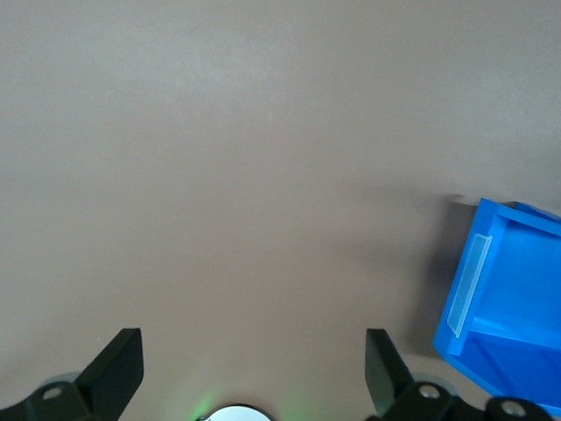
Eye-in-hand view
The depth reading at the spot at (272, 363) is 26.3 in.
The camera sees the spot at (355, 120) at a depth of 22.1 in.
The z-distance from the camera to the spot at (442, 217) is 22.9 in.
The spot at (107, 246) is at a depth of 25.5 in.
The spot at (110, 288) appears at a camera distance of 26.2 in.
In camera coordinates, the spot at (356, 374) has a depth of 25.9 in.
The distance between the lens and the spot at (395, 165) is 22.4 in.
